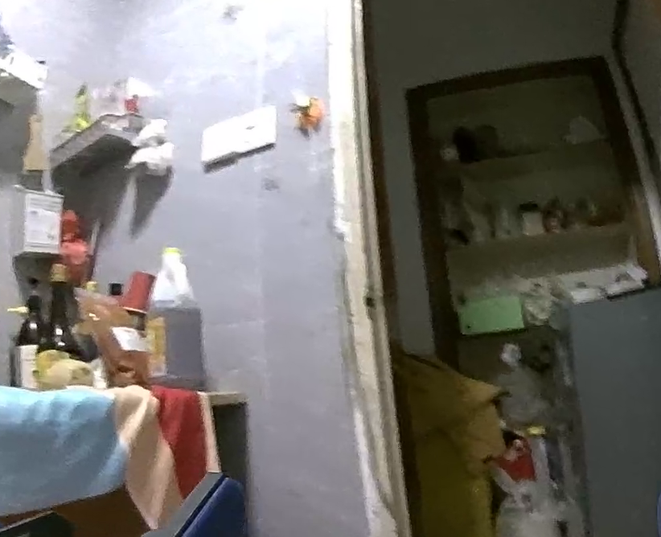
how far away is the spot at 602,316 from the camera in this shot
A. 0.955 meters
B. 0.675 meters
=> A. 0.955 meters
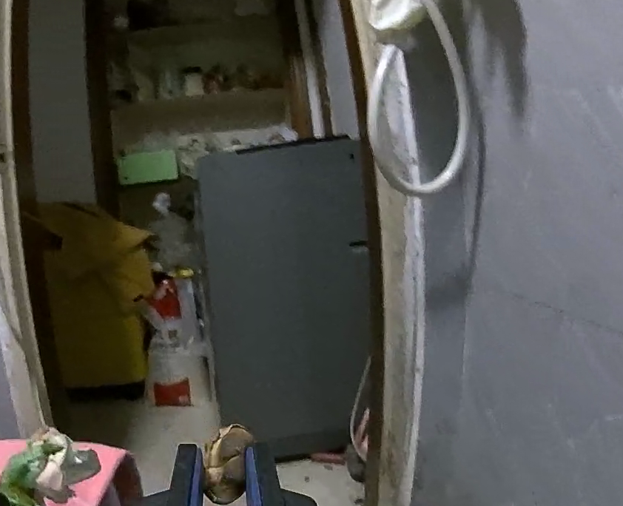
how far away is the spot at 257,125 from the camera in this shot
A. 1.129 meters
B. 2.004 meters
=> B. 2.004 meters
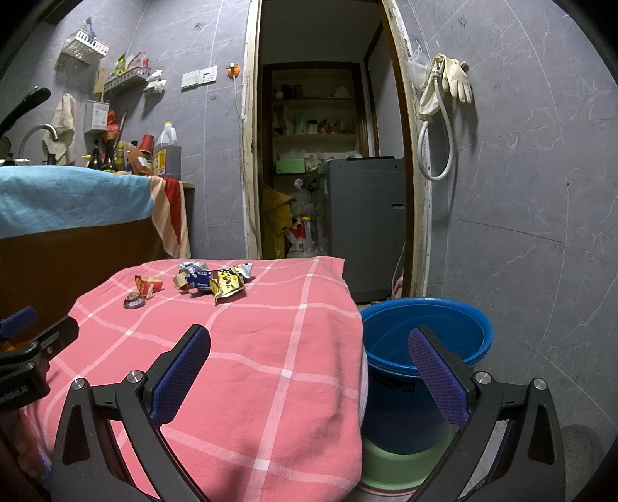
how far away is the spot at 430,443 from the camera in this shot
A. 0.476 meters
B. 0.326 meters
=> B. 0.326 meters
